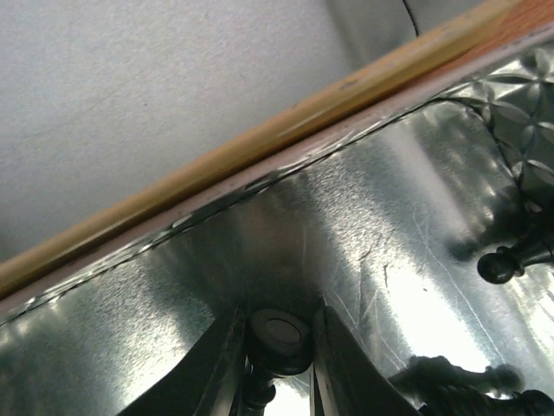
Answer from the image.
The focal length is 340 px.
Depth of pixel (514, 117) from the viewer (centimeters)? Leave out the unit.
8.4
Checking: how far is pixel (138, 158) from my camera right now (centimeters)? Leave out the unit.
10.0
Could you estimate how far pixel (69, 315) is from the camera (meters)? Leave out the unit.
0.101
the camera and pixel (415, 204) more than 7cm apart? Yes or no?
Yes.
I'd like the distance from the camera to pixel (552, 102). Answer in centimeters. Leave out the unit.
7.2
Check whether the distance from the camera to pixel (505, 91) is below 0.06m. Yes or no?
No.
